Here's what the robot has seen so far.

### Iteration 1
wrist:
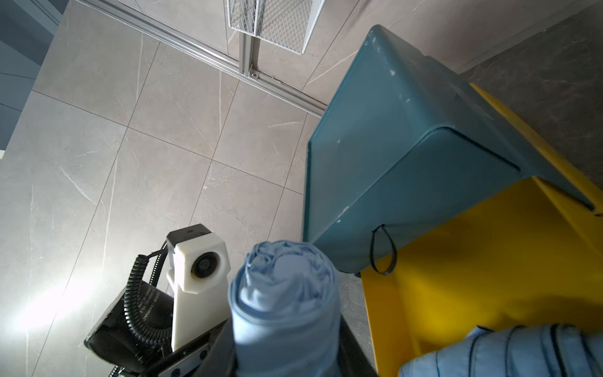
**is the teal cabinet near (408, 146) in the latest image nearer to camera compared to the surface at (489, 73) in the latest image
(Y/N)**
Y


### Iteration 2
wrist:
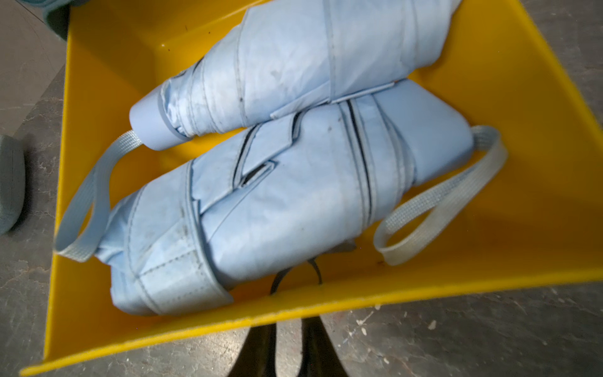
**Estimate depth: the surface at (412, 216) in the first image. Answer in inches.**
6.8 inches

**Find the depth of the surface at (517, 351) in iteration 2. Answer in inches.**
5.3 inches


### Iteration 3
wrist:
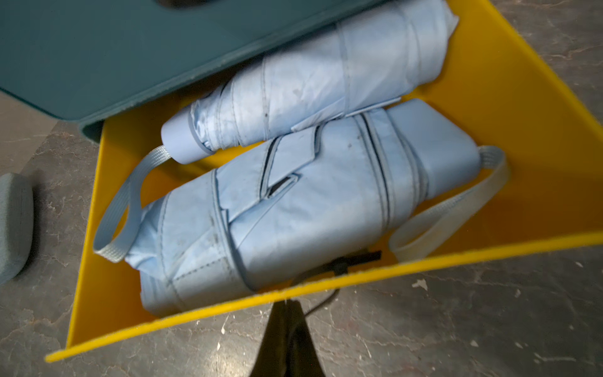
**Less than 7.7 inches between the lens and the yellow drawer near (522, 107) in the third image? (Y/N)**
Y

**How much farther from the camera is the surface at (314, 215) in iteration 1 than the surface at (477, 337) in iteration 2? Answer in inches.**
4.1 inches


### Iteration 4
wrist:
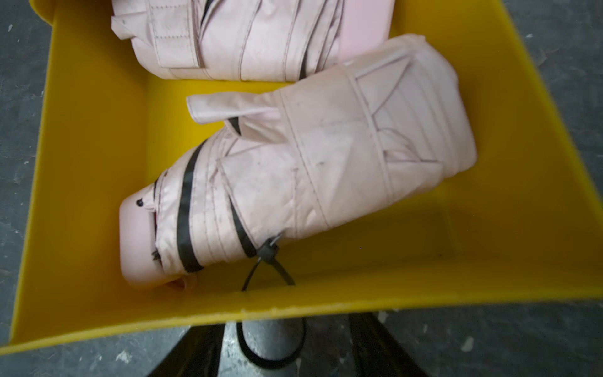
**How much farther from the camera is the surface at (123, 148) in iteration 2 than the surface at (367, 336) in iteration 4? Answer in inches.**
1.9 inches

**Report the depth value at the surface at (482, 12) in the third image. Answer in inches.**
3.3 inches


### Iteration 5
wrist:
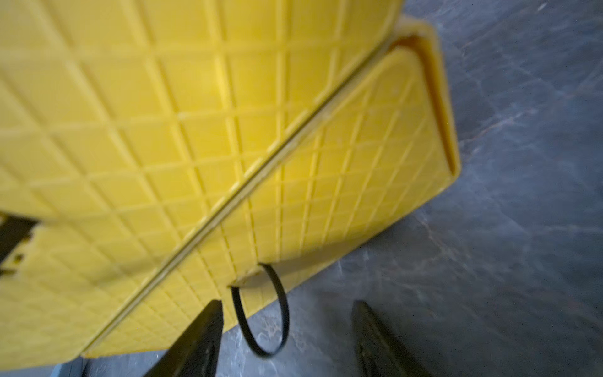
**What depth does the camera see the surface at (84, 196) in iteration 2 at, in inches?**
3.9 inches

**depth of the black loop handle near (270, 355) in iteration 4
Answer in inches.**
4.4 inches

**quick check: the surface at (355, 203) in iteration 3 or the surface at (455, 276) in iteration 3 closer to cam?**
the surface at (355, 203) in iteration 3

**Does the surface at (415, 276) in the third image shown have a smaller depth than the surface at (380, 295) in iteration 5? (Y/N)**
N

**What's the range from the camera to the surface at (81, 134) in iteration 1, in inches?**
23.2 inches

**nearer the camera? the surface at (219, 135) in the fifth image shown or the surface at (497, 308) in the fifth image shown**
the surface at (219, 135) in the fifth image shown

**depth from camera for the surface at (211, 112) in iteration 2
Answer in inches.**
4.0 inches

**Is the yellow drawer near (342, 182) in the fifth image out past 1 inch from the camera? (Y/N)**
Y

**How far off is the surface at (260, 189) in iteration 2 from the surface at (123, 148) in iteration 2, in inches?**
3.6 inches

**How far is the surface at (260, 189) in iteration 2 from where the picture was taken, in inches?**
3.3 inches

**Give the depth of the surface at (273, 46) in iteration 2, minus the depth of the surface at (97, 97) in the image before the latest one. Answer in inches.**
-1.5 inches

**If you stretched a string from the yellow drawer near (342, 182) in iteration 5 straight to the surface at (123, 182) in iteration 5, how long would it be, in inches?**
2.3 inches

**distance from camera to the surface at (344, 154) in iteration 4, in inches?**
3.0 inches

